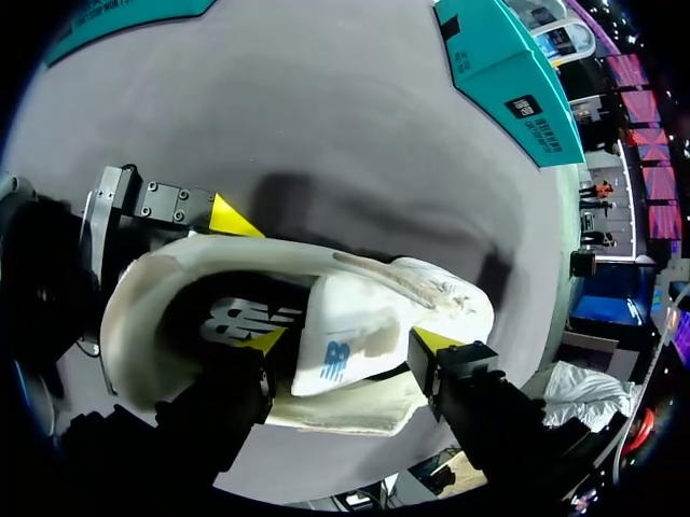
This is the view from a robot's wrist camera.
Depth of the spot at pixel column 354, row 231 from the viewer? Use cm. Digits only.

19

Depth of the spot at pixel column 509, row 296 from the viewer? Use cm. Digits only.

31

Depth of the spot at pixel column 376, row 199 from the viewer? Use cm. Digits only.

20

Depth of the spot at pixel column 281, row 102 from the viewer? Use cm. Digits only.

16

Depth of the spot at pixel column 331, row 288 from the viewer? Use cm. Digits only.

10

